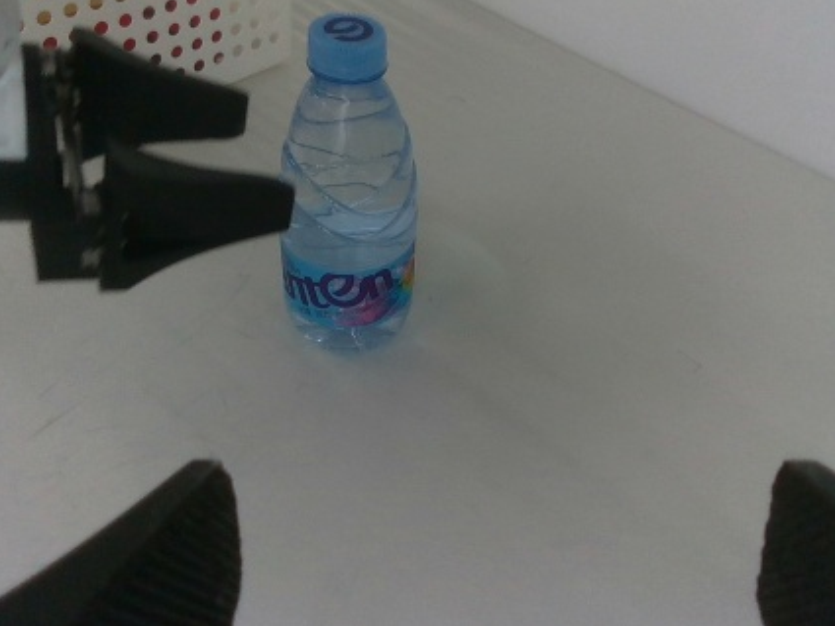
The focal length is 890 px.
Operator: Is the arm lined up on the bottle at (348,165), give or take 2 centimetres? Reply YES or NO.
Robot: NO
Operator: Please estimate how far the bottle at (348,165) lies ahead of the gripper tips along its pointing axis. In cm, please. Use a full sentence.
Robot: The forward distance from the fingertips along the tool axis to the bottle at (348,165) is 26.5 centimetres.
